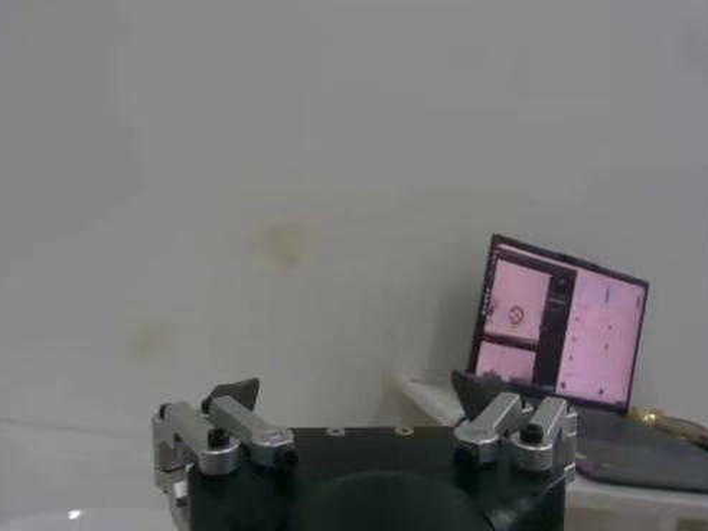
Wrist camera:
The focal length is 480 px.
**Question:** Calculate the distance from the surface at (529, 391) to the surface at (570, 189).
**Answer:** ~367 mm

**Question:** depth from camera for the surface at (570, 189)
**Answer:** ~865 mm

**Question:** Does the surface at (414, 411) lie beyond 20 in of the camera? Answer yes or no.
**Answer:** yes

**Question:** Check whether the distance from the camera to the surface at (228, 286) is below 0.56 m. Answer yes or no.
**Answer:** no

